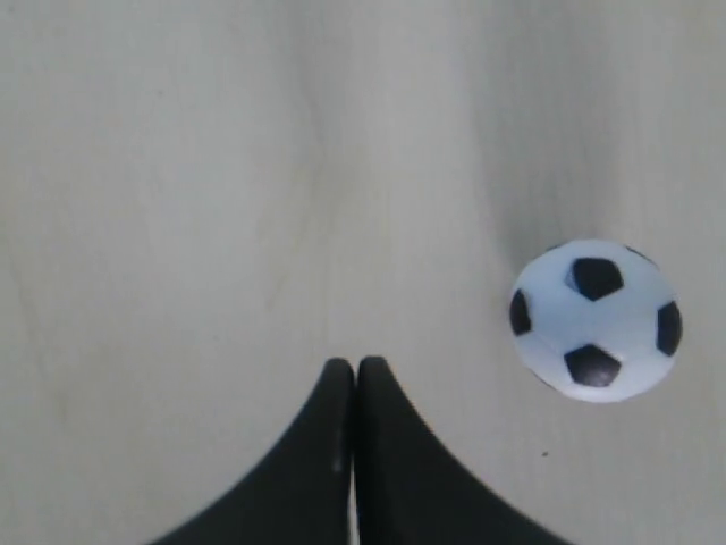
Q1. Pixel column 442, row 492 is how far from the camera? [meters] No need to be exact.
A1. Depth: 0.07 m.

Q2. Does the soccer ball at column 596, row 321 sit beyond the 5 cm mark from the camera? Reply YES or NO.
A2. YES.

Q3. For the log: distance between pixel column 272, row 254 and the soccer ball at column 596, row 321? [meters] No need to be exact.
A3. They're about 0.08 m apart.

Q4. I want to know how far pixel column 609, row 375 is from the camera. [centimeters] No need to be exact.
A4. Its depth is about 11 cm.

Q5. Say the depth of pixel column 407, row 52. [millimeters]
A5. The camera is 139 mm from pixel column 407, row 52.

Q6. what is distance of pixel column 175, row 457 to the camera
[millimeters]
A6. Looks like 143 mm.

